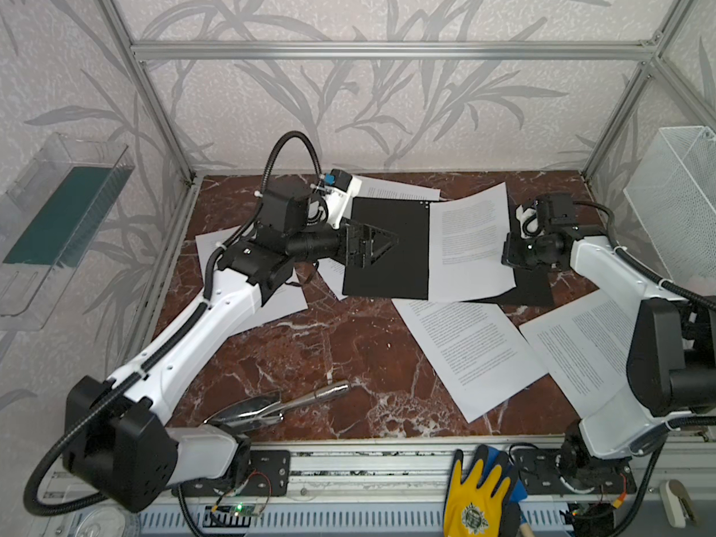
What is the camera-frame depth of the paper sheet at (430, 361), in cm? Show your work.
Real size: about 29.4 cm
Opposite edges: (392, 299), (468, 423)
Size in pixels = sqrt((468 - 392)^2 + (423 - 299)^2) = 145 px
Focal length: about 420 px
Distance from the camera = focal length * real size / size in pixels = 420 * 29.4 / 145 = 85.2 cm
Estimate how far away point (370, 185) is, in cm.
121.1
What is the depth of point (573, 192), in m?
1.213
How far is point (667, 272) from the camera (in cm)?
79.6
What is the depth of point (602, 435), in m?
0.614
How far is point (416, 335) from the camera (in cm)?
92.9
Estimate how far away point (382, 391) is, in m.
0.854
